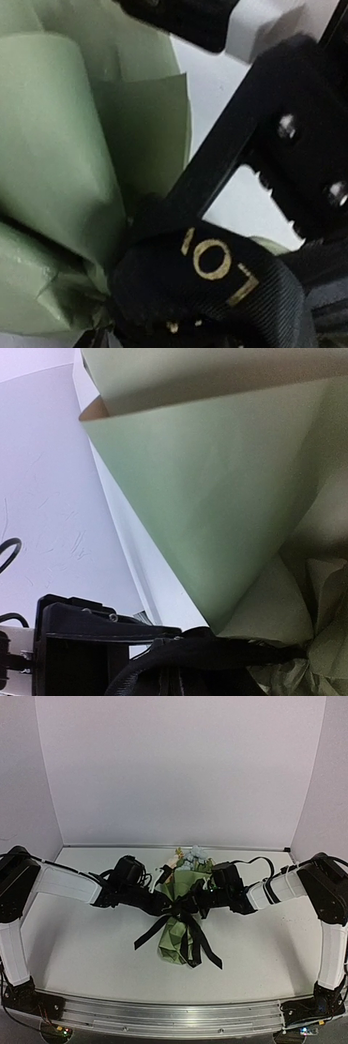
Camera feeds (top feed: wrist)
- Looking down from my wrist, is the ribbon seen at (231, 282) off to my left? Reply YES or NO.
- NO
